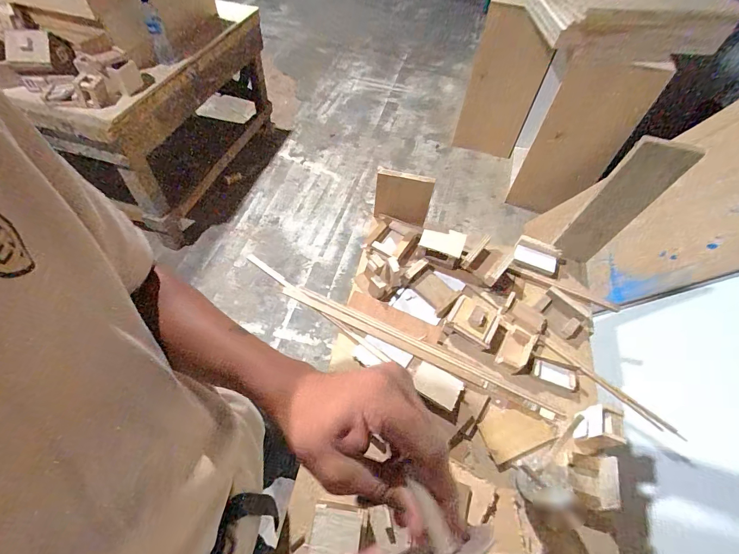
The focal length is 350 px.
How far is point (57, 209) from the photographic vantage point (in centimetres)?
21.7

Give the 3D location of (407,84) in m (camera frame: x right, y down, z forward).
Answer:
(0.276, -1.406, 2.574)

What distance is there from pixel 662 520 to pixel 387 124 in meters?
2.309

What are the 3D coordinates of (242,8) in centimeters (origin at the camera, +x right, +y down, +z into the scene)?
(-58.3, -123.0, 161.4)

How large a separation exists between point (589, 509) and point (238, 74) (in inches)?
101.53

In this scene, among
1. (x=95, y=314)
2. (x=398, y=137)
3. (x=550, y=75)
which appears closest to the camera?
(x=95, y=314)

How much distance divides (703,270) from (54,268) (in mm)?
1484

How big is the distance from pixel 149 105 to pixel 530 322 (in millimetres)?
1510

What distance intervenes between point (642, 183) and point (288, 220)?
1.597 meters

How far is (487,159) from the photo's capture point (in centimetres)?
217.2

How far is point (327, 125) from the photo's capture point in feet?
7.911

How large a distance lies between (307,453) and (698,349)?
1.462 metres

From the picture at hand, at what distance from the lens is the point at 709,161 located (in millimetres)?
1174

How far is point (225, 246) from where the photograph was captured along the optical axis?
71.97 inches

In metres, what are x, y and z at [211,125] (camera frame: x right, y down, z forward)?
(-0.950, -0.911, 2.122)

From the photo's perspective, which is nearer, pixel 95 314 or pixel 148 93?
pixel 95 314

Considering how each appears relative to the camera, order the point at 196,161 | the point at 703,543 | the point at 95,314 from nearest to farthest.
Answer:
1. the point at 95,314
2. the point at 703,543
3. the point at 196,161

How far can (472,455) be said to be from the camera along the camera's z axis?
61.1 cm

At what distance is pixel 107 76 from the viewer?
4.095 ft

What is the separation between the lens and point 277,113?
2629 millimetres

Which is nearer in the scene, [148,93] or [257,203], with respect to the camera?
[148,93]

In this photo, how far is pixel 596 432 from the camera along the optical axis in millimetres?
592

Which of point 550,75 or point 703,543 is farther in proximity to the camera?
point 550,75
